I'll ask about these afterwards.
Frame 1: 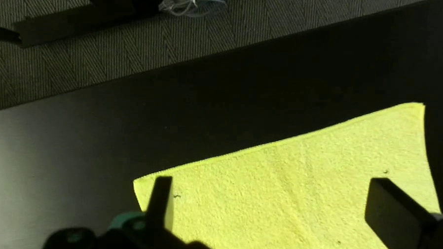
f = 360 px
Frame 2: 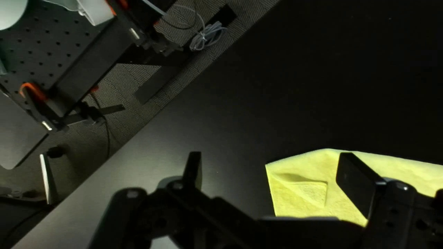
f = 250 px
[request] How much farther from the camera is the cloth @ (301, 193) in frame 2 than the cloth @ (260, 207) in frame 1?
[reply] 8.9 centimetres
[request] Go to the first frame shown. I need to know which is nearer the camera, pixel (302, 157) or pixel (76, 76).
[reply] Pixel (302, 157)
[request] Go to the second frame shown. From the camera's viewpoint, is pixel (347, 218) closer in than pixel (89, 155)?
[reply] Yes
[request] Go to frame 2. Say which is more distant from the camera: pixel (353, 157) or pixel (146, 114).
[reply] Pixel (146, 114)
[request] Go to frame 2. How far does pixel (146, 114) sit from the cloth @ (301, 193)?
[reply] 110.1 centimetres
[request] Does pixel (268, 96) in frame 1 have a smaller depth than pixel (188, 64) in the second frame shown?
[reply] Yes
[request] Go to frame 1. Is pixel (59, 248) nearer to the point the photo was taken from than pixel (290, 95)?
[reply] Yes
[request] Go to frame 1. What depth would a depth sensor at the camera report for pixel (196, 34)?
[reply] 114.9 centimetres
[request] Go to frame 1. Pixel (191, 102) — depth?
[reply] 42.2 centimetres
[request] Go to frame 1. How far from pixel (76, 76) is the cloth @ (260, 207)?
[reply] 91.8 centimetres
